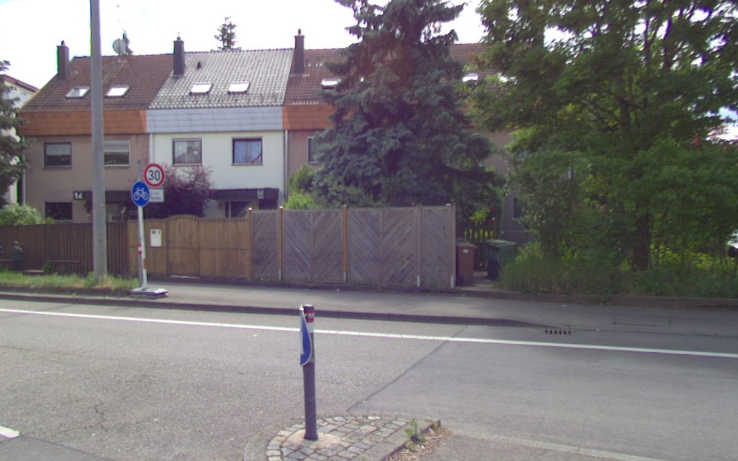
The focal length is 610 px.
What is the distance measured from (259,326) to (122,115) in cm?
1904

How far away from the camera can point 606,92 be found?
526 inches

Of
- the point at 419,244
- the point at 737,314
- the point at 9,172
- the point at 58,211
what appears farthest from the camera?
the point at 58,211

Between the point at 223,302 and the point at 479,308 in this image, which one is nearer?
the point at 479,308

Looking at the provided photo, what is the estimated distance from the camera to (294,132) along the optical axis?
26.3 meters

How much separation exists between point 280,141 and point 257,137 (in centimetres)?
100

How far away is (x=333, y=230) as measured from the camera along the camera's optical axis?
14.9 meters

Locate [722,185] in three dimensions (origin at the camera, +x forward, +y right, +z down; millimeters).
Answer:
(11017, 5800, -723)

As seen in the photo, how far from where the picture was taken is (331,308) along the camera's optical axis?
11925mm

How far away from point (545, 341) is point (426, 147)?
767 cm

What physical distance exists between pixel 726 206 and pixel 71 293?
14294 millimetres

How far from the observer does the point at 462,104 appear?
15113 mm

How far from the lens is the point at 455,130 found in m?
16.3

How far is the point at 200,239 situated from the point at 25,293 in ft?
15.8

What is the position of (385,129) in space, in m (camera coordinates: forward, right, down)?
(16.08, 0.39, -2.58)

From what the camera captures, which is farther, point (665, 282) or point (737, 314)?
point (665, 282)

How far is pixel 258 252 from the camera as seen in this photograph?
52.0ft

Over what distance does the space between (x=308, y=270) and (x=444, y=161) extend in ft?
14.2

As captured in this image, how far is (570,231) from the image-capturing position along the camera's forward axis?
13560 mm

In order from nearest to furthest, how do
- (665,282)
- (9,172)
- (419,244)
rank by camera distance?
(665,282)
(419,244)
(9,172)

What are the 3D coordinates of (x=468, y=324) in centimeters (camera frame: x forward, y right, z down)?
(1087, 170, 159)

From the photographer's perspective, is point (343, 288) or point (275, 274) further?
point (275, 274)

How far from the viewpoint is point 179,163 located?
26536 mm
